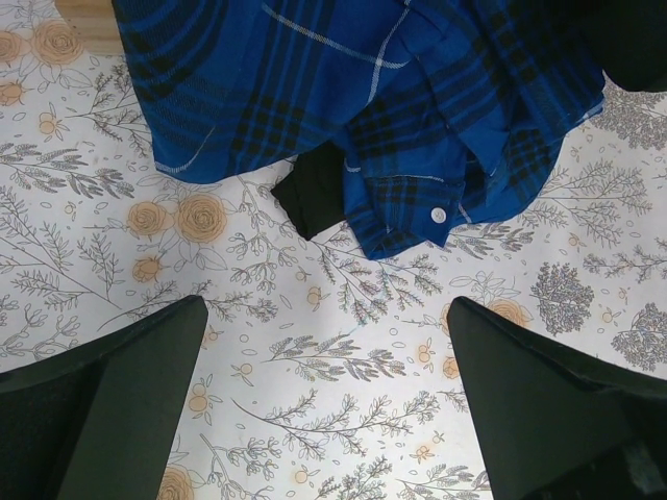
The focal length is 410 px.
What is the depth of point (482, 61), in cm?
21.2
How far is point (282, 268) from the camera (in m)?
0.32
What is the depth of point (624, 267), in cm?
36.1
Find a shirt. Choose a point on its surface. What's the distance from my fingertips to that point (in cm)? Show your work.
Where the fingertips would meet: at (325, 306), depth ≈ 14.9 cm
Shirt: at (450, 101), depth ≈ 22.7 cm
Ahead = object depth - fingertip depth = 22.7 - 14.9 = 7.8 cm
Right of the fingertips ≈ 6.9 cm
Down from the fingertips ≈ -10.6 cm
Total distance = √(ahead² + right² + down²) = √(7.8² + 6.9² + (-10.6)²) = 14.9 cm
